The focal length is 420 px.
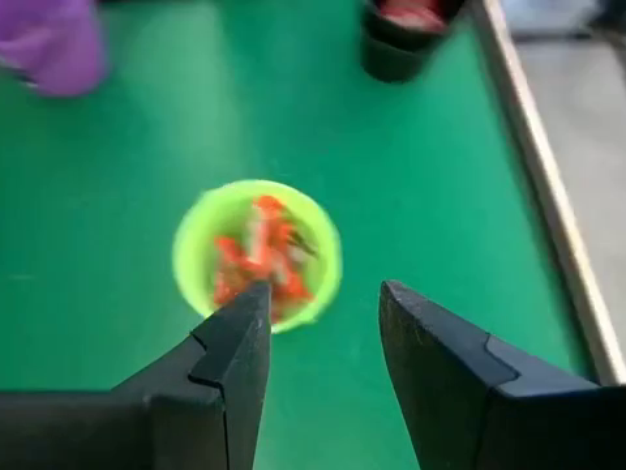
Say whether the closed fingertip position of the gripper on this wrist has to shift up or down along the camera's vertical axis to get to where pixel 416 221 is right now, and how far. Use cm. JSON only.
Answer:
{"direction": "up", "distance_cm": 3.5}

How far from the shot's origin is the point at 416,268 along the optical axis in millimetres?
516

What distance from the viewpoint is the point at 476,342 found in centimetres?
7.3

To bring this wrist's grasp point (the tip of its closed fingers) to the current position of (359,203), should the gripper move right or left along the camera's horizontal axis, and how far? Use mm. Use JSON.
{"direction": "right", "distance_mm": 52}

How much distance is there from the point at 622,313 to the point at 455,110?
3.866ft

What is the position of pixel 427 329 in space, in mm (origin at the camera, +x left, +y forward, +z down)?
(-21, 79, 17)

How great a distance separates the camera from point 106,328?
1.541 ft

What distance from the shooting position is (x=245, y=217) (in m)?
0.455

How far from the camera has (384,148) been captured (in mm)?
569

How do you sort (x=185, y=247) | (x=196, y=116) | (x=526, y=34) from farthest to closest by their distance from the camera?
1. (x=526, y=34)
2. (x=196, y=116)
3. (x=185, y=247)

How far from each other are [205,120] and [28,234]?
0.862 ft

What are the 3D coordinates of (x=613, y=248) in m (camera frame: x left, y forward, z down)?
(-0.999, 1.443, 0.045)

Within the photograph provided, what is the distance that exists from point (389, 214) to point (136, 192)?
32.0 centimetres

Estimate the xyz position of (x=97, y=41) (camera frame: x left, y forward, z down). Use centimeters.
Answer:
(28.3, 53.9, -25.4)

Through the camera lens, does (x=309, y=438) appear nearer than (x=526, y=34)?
Yes

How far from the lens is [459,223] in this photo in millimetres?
539

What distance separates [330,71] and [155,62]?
0.822 ft

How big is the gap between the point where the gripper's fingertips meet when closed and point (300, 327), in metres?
0.385

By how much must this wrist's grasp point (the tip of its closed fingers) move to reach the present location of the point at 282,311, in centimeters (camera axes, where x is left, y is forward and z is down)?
(4.0, 35.6, 6.5)

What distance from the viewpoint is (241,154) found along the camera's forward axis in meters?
0.553

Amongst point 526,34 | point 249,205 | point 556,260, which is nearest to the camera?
point 249,205

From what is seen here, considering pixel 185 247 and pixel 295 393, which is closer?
pixel 185 247

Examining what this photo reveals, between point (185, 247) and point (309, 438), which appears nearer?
point (185, 247)

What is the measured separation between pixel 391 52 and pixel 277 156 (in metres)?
0.193

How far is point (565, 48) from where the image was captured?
5.670 ft

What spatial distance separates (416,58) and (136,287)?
1.461 feet

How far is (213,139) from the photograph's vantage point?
0.558 m
